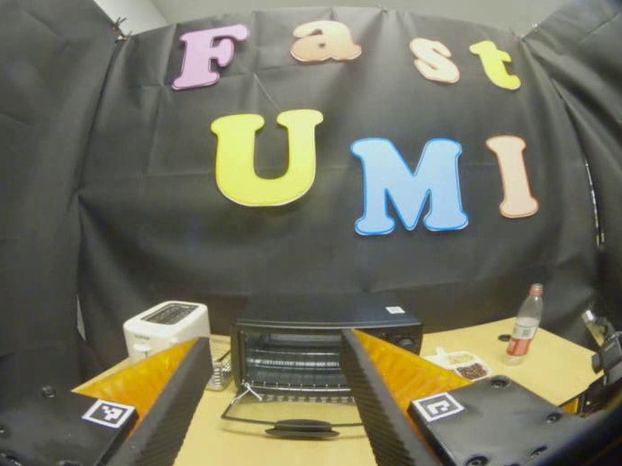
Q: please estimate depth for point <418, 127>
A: The depth is 32.9 inches.
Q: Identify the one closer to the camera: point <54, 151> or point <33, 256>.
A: Point <33, 256> sits closer.
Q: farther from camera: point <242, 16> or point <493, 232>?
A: My answer is point <242, 16>.
